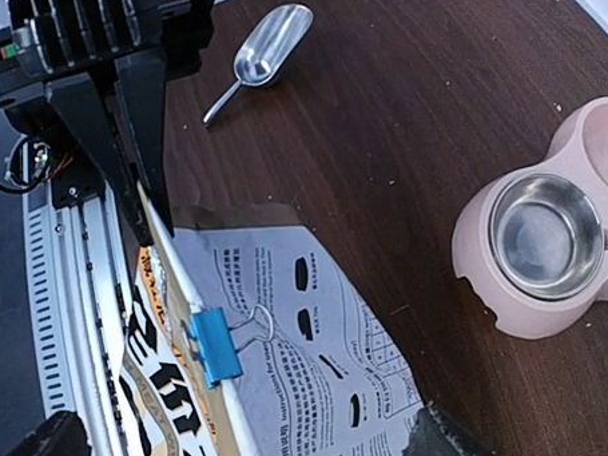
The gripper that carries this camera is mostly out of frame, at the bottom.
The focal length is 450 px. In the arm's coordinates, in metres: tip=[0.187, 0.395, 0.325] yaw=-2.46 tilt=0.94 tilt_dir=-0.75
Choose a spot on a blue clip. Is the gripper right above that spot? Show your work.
Blue clip: at (215, 345)
Spot straight below the gripper: (289, 432)
Error right in the picture ≈ -0.018 m
Error up in the picture ≈ 0.030 m
Picture right, in the arm's axes = (cos(yaw), sin(yaw)) = (cos(-2.46), sin(-2.46)) = (-0.777, -0.630)
Picture up, in the arm's axes = (-sin(yaw), cos(yaw)) = (0.630, -0.777)
Move = error right × picture right + error up × picture up = -0.018 × (-0.777, -0.630) + 0.030 × (0.630, -0.777) = (0.033, -0.012) m
Goal = tip + move = (0.187, 0.395) + (0.033, -0.012) = (0.220, 0.383) m
Length of the move = √(0.033² + (-0.012)²) = 0.035 m
Lined up (within 0.02 m)? 0.035 ≥ 0.02, so no
